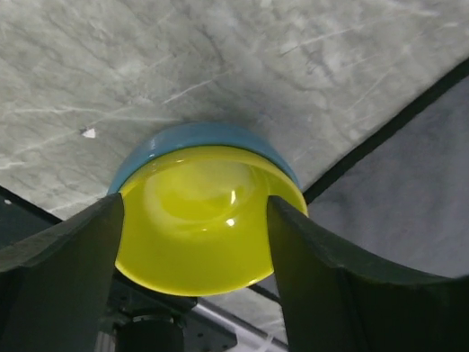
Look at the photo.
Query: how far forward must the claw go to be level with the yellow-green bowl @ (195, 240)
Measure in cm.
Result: Roughly 3.5 centimeters.
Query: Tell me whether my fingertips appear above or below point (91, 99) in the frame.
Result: Below.
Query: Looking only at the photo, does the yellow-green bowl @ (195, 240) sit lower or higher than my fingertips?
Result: Lower.
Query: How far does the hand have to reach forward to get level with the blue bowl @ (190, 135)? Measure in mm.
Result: Roughly 42 millimeters.
